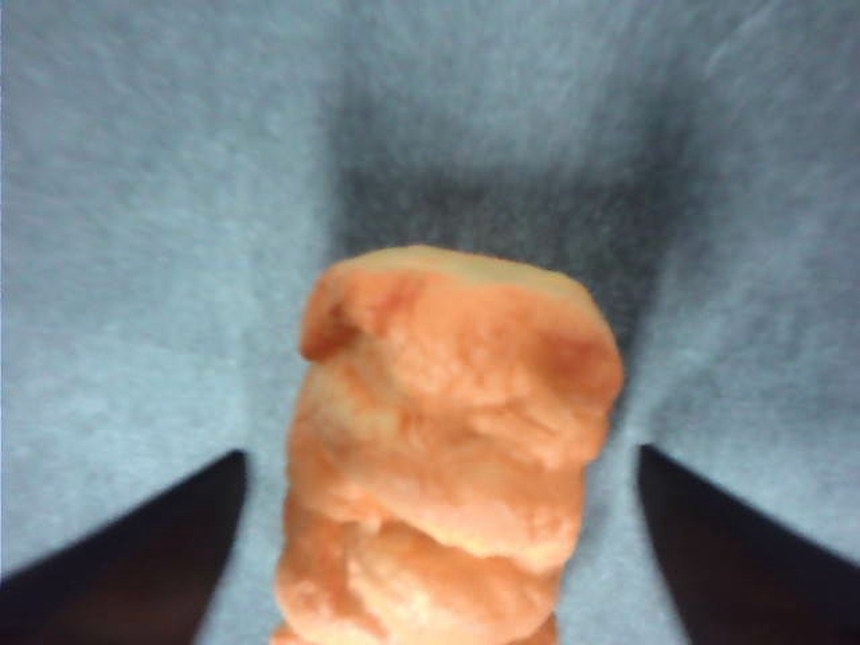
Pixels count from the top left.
Give the straight-line distance between the bread and the tool tip.
[A] 0.037 m [B] 0.021 m
A
